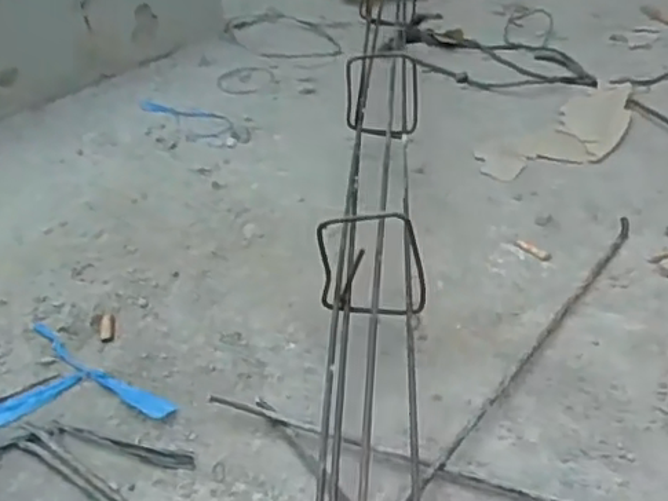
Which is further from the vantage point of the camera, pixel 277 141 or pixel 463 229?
pixel 277 141

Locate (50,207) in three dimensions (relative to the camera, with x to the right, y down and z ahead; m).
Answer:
(-0.326, -0.050, 0.883)

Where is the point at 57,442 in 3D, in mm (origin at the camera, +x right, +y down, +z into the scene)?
(-217, 150, 602)

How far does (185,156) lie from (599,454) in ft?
1.98

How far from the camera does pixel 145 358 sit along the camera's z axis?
676mm

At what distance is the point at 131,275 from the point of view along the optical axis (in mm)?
768

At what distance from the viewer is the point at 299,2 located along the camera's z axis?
133.3 centimetres

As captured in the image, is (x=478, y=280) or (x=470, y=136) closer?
(x=478, y=280)

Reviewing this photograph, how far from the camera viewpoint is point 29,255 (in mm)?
817

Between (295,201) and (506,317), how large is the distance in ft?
0.91

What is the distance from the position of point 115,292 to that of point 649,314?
0.49 meters

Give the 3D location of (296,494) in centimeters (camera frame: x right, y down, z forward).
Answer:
(-2.6, 17.4, 54.9)

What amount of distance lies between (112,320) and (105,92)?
0.49m

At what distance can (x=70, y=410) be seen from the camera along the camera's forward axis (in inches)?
24.92

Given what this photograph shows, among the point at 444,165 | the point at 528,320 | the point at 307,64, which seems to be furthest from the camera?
the point at 307,64

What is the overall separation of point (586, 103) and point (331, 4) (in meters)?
0.52

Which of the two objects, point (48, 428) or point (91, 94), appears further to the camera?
point (91, 94)

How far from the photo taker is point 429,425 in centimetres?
59.2

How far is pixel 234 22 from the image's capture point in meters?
1.28

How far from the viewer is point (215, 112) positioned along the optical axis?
1034 millimetres

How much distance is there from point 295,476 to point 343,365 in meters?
0.10

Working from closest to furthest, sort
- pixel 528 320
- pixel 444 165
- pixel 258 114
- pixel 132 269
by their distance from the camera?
pixel 528 320 < pixel 132 269 < pixel 444 165 < pixel 258 114

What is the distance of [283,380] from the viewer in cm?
64.3
